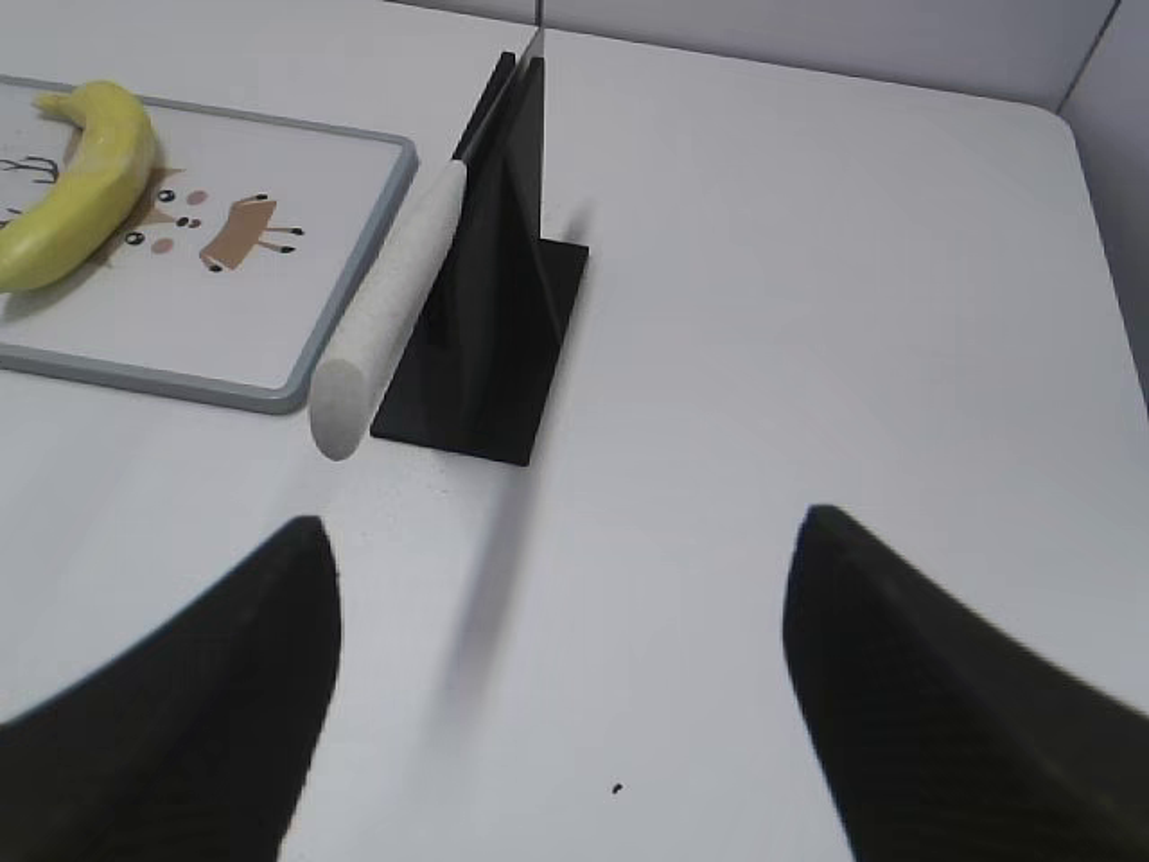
Question: Is the handle small enough across to fit a 1 centimeter opening? True or false?
Answer: false

Question: Depth comparison between the handle and the black stand: which is farther?
Answer: the black stand

